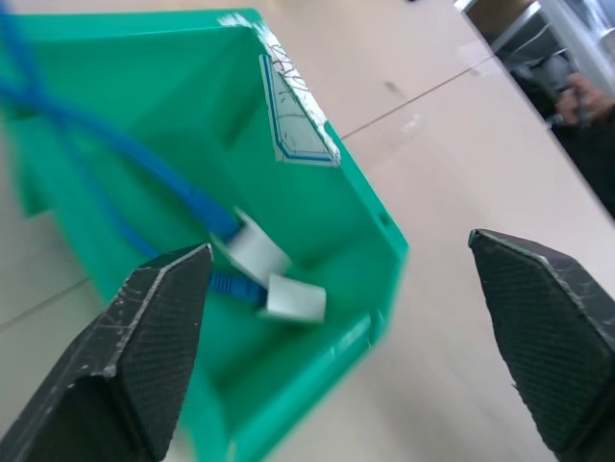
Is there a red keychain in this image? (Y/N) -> N.
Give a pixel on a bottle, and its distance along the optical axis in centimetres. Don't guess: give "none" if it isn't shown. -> none
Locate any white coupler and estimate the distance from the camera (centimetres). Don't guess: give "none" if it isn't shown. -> x=258, y=252, 20.7 cm
